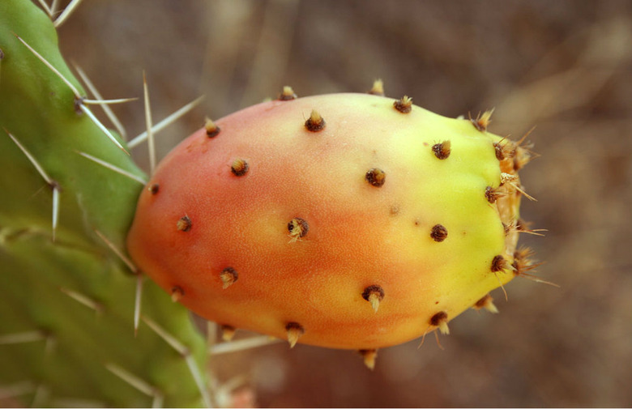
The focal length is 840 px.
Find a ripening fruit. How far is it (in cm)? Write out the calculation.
Pixel: (332, 221)
Edges: (131, 227), (517, 211)
Size in the image = √((517 - 131)² + (227 - 211)²) = 386 px
Real size ≈ 7.3 cm
Depth = focal length × real size / size in the image = 840 × 7.3 / 386 = 15.9 cm
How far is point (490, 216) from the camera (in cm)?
15.9
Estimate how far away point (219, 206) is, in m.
0.160
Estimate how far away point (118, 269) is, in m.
0.194
